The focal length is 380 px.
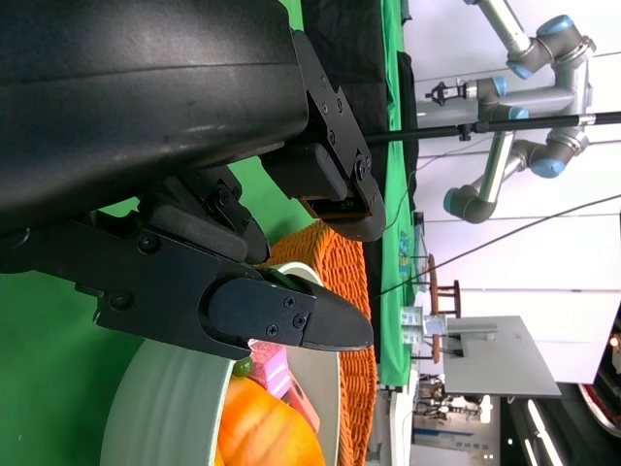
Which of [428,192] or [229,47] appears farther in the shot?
[428,192]

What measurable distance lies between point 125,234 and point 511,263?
232.2 centimetres

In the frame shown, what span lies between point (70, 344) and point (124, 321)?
0.13 m

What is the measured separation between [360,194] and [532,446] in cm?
703.0

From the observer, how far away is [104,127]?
0.197ft

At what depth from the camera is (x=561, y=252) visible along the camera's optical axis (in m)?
2.04

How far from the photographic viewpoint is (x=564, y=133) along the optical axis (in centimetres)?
156.7

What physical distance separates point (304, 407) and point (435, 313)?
0.85m

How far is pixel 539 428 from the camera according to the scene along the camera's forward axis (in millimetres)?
5477

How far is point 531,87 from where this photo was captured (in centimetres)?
167.6

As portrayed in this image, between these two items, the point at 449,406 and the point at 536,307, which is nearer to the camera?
the point at 536,307

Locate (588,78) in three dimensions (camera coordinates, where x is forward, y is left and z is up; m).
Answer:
(1.522, -1.102, 0.630)

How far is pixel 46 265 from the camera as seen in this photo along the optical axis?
0.237 feet

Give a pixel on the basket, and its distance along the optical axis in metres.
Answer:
(344, 282), 0.495 metres

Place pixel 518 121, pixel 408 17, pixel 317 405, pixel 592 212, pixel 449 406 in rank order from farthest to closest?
pixel 449 406 > pixel 592 212 > pixel 408 17 > pixel 518 121 > pixel 317 405

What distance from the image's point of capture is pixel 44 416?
17.1cm

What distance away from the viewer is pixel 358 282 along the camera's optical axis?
503mm

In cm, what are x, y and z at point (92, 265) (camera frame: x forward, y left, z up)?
(7.7, 4.5, -0.6)
